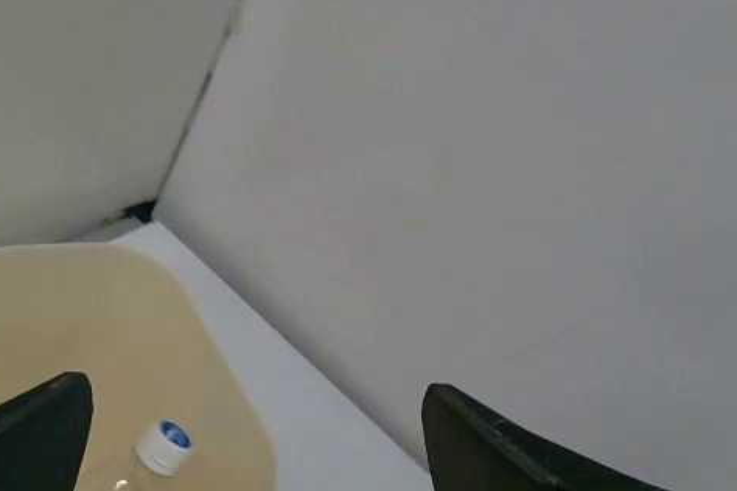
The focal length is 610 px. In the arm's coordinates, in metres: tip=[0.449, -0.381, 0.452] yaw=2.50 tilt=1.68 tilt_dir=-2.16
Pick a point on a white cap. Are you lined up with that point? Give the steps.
White cap: at (162, 449)
Spot straight below the gripper: below the picture
Error right in the picture ≈ 0.033 m
Error up in the picture ≈ 0.142 m
Picture right, in the arm's axes = (cos(yaw), sin(yaw)) = (cos(2.50), sin(2.50)) = (-0.801, 0.598)
Picture up, in the arm's axes = (-sin(yaw), cos(yaw)) = (-0.598, -0.801)
Move = error right * picture right + error up * picture up = 0.033 * (-0.801, 0.598) + 0.142 * (-0.598, -0.801) = (-0.111, -0.094) m
New position = tip + move = (0.449, -0.381) + (-0.111, -0.094) = (0.338, -0.475) m
Length of the move = sqrt((-0.111)^2 + (-0.094)^2) = 0.145 m
Lined up (within 0.02 m)? 0.145 >= 0.02, so no
